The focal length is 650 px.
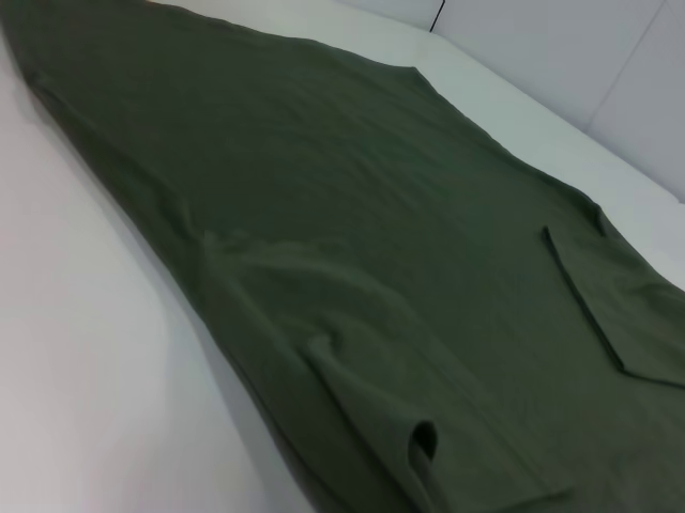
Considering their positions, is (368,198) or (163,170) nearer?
(163,170)

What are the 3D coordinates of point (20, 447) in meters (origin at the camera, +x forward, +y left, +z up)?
(0.210, 0.100, -0.060)

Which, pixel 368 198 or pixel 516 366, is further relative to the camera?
pixel 368 198

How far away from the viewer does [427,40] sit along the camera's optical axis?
1.157 m

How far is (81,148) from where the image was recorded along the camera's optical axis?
0.379 m

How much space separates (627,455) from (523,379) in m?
0.063

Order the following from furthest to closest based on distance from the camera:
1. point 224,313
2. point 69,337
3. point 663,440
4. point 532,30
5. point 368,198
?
point 532,30, point 368,198, point 663,440, point 224,313, point 69,337

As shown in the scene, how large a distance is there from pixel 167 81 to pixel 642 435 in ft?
1.348

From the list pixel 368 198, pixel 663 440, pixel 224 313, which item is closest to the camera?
pixel 224 313

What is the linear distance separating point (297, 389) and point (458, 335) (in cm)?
13.4

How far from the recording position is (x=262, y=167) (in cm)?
45.4

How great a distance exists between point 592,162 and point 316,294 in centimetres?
66.3

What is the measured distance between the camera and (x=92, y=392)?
24.0cm

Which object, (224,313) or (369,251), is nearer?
(224,313)

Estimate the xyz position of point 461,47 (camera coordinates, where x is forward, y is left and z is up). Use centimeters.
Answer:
(121.1, -23.3, 39.5)

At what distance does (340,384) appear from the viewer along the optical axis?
27.6 centimetres

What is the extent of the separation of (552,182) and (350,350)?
44.9 cm

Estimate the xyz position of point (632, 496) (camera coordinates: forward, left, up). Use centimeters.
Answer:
(31.4, -14.1, -11.3)

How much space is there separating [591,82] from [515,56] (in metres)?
0.155

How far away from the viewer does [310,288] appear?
34.4 cm

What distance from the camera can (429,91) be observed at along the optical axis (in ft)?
2.714

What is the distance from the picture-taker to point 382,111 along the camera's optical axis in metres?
0.685

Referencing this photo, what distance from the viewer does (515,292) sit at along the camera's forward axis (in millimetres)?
446
